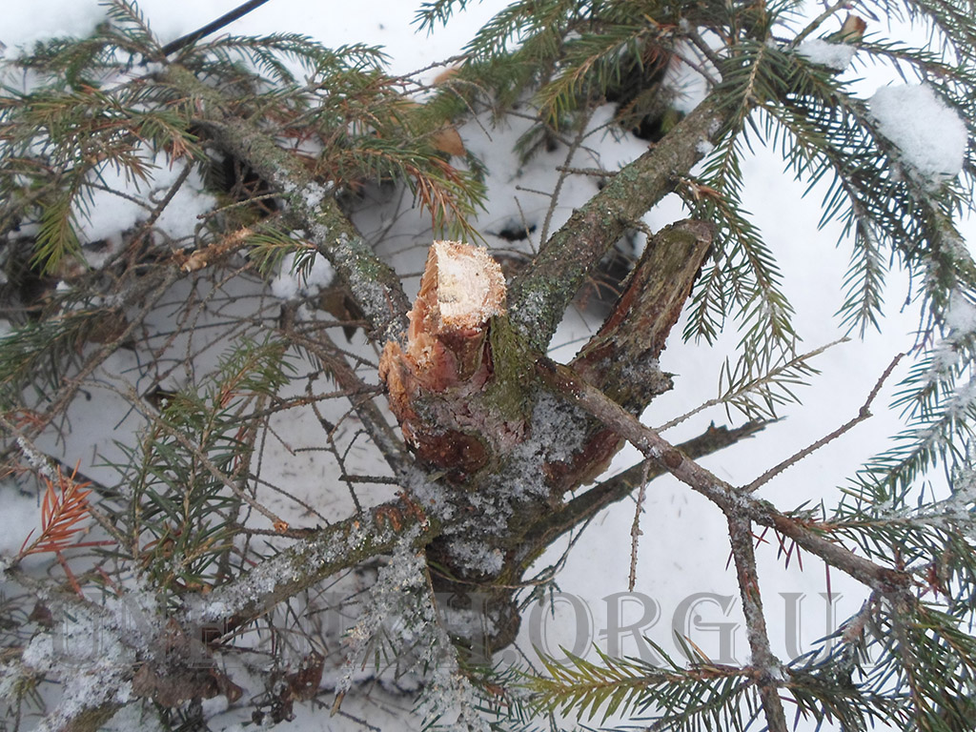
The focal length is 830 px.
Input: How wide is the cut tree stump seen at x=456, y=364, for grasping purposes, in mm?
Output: 75 mm.
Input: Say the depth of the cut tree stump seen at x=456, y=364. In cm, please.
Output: 40.7 cm.
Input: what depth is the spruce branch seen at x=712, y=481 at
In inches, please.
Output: 16.4 in.
